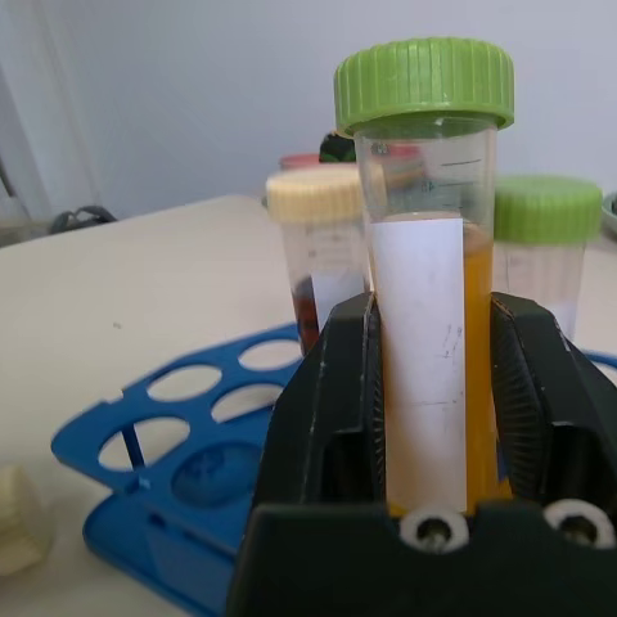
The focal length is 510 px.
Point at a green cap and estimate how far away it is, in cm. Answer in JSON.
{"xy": [414, 76], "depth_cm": 8.0}
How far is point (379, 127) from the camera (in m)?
0.087
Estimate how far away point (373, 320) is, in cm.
9.2
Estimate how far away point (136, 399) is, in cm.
17.8
